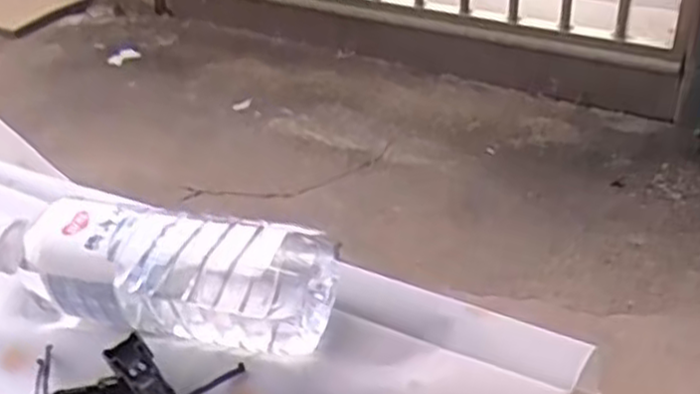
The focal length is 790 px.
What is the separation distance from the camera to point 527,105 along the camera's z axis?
1.728 metres

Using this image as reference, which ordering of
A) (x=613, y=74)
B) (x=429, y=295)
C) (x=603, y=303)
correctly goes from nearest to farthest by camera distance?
(x=429, y=295)
(x=603, y=303)
(x=613, y=74)

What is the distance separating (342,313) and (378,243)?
100.5 cm

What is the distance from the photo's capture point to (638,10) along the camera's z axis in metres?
1.915

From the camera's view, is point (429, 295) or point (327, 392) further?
point (429, 295)

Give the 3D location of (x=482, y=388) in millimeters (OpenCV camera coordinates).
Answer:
(66, 95, 387)

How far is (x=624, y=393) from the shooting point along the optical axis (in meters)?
1.014

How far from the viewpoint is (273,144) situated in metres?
1.747

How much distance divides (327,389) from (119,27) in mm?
2056

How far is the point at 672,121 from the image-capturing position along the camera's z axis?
1.617 meters

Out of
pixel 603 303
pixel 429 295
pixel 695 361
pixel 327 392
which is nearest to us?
pixel 327 392

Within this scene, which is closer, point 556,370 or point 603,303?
point 556,370

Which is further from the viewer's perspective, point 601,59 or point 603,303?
point 601,59

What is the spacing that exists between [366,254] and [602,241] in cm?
42.1

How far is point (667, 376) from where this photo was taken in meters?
1.049

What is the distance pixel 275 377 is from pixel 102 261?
0.110m

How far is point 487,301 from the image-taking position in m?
1.248

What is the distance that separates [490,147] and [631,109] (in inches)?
12.05

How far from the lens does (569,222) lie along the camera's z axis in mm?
1361

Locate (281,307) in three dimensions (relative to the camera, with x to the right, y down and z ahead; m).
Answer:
(-0.037, 0.060, 0.430)

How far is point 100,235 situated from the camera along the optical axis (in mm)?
428

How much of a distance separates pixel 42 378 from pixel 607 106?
4.751 ft

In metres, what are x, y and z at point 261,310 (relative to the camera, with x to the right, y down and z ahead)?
(-0.048, 0.062, 0.431)
